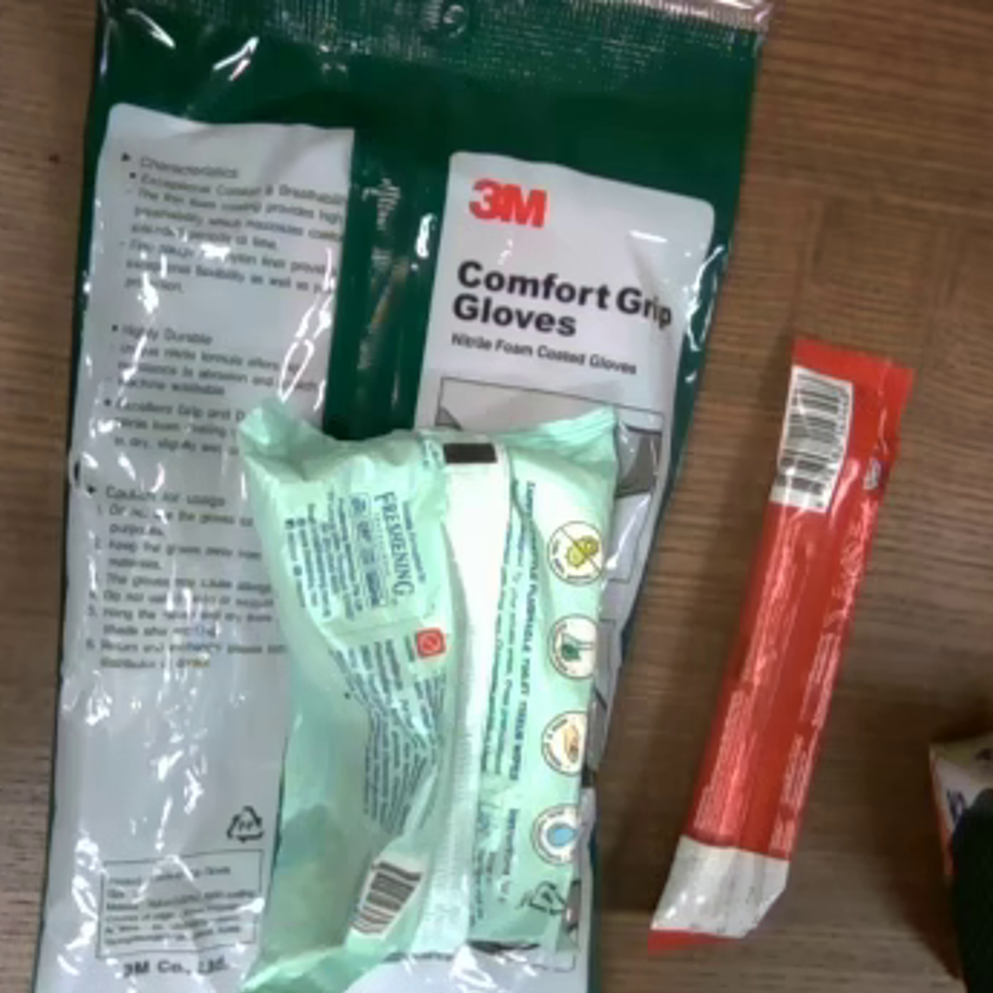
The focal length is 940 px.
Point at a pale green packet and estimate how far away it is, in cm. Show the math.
Position in the image: (427, 528)
Edge pixels: (428, 433), (428, 951)
Span in the image = 951 - 433 = 518 px
Real span ≈ 10.8 cm
Distance from the camera = focal length × real span / span in the image = 940 × 10.8 / 518 = 19.6 cm
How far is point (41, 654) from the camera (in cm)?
21.3
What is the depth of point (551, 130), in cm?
19.9
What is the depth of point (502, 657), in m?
0.184
